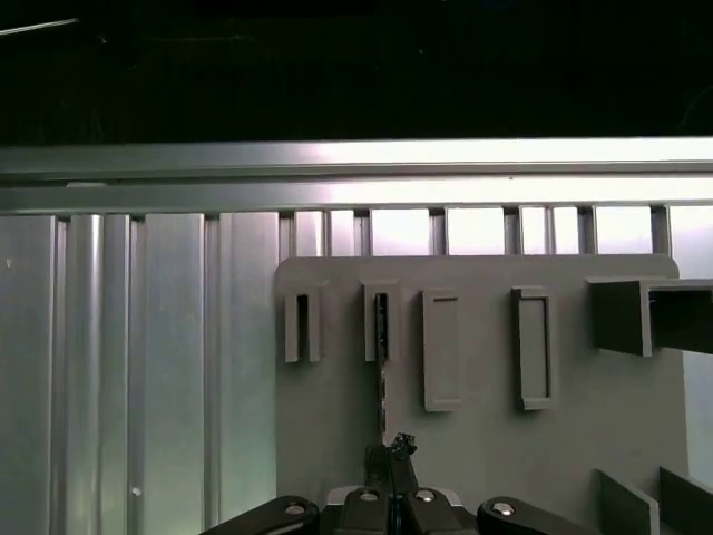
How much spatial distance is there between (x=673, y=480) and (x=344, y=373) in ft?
0.55

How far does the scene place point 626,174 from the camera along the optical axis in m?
0.24

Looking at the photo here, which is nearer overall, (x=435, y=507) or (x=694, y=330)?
(x=435, y=507)

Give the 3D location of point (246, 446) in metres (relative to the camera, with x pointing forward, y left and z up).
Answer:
(0.227, 0.056, -0.089)

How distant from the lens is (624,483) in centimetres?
20.3

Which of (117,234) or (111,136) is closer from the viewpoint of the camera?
(117,234)

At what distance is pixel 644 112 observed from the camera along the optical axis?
1.00 m

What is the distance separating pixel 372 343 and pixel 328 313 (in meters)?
0.03

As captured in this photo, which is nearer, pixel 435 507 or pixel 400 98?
pixel 435 507

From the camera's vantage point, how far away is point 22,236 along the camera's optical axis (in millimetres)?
230

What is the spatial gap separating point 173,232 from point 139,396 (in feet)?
0.29

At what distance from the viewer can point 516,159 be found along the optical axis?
0.23 metres

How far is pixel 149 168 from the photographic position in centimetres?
23.1

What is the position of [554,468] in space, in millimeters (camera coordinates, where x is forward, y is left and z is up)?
(221, -101, -99)

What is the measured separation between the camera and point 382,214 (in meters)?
0.23

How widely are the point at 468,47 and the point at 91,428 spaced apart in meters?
1.07

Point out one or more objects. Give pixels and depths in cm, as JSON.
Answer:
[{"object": "ram", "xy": [381, 380], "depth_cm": 21.8}]

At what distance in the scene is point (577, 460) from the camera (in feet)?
0.72
